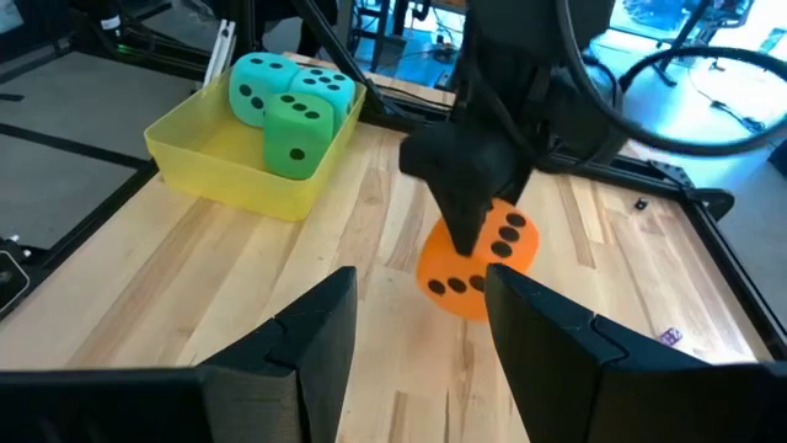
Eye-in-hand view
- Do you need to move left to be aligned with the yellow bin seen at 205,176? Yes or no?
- yes
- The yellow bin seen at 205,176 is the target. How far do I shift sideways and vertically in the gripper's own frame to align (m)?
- 0.209 m left and 0.050 m down
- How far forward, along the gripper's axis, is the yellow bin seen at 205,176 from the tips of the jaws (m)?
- 0.319 m
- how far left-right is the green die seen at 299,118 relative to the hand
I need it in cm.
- 11.4 cm left
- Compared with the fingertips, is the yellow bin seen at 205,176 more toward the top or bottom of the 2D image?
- top
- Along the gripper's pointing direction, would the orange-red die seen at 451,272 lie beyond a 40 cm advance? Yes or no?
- no
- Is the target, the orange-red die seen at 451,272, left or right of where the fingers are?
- right
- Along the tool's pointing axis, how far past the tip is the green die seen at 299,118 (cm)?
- 36.4 cm
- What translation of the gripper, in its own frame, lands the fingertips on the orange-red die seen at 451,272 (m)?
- 0.037 m right, 0.093 m down and 0.185 m forward
